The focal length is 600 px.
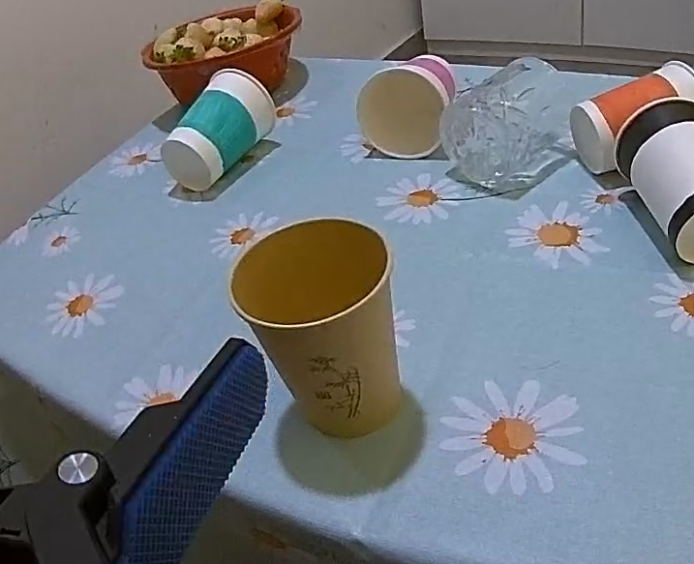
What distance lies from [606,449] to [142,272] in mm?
330

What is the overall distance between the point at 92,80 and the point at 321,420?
772 millimetres

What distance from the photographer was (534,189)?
1.343ft

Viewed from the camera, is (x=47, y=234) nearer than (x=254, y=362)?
No

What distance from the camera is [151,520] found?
81 millimetres

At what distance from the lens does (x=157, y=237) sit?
0.455m

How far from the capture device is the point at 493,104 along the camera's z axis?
390 millimetres

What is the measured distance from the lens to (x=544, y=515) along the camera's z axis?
0.755 ft

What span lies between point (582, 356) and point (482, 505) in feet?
0.324

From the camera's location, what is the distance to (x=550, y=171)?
16.64 inches

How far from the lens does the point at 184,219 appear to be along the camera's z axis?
469 mm

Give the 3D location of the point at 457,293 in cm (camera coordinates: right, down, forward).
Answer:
(6.4, 0.7, 34.5)

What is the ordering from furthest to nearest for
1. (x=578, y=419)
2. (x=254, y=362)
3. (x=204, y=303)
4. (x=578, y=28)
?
(x=578, y=28), (x=204, y=303), (x=578, y=419), (x=254, y=362)

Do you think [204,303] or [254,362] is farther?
[204,303]

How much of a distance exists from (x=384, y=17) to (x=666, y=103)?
144.0 cm

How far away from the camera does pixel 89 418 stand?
32.5cm

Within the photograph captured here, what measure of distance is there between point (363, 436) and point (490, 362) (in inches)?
3.01

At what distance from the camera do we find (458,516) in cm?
24.0

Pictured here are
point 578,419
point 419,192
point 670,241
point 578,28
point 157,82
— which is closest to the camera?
point 578,419

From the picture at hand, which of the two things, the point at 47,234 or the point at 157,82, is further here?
the point at 157,82

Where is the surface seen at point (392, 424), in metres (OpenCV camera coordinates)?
(0.020, 0.069, 0.285)

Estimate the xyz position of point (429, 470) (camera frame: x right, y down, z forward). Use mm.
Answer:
(34, 87, 261)

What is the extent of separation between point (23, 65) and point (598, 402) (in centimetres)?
81.9
